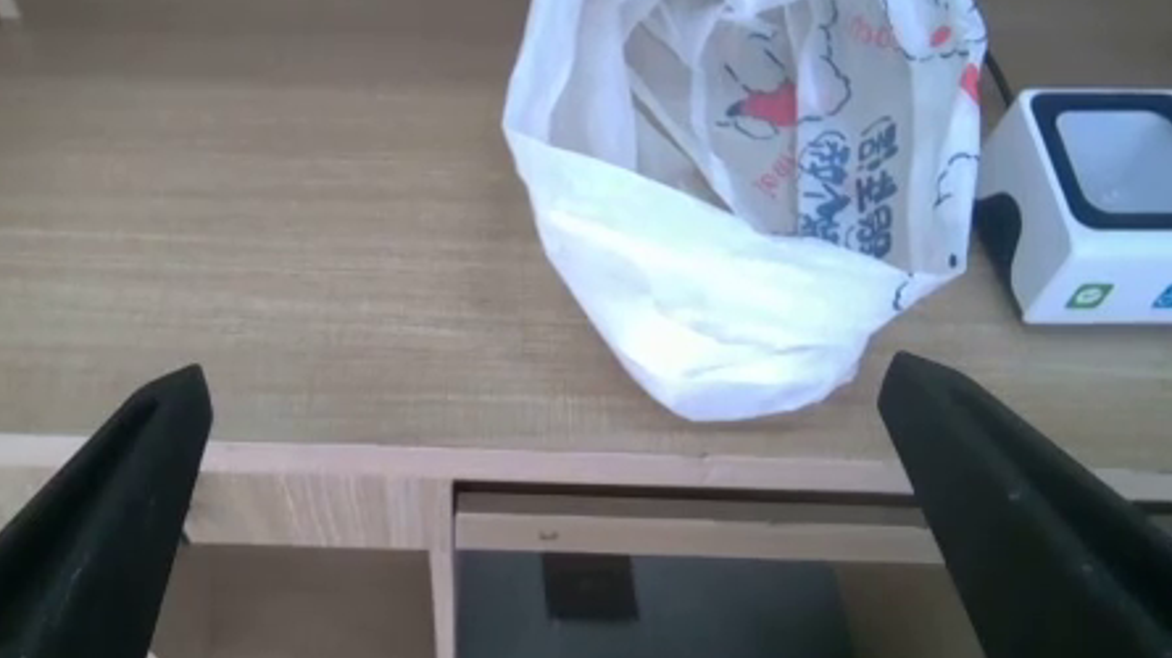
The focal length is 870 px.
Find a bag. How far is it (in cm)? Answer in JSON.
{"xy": [744, 119], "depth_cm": 52.7}
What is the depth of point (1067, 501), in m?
0.096
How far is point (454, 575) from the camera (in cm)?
61.1
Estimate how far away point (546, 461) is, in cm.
40.4
